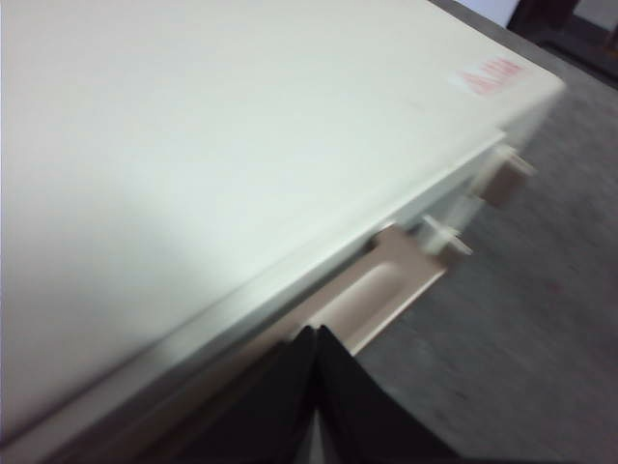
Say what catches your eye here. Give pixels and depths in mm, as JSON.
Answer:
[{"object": "handle", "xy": [387, 279], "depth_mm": 143}]

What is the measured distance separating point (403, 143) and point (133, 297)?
4.29 inches

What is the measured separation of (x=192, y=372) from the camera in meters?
0.111

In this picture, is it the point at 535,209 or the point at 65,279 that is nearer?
the point at 65,279

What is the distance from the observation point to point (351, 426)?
0.072m

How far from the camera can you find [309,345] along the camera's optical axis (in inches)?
4.20

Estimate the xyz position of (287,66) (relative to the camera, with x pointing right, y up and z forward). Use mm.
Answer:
(-12, 70, 184)

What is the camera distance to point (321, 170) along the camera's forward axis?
0.149 m

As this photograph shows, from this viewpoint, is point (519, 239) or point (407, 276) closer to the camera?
point (407, 276)

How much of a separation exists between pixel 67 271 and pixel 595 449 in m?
0.370

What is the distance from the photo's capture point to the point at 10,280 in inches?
4.26

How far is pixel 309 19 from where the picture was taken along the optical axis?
21.1cm

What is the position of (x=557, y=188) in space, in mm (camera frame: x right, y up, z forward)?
(274, 50, 501)

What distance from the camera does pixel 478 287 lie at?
0.393 metres

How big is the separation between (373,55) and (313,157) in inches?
3.03

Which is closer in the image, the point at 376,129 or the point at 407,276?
the point at 407,276

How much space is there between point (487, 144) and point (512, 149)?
6.6cm

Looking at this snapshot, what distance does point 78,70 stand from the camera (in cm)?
16.0
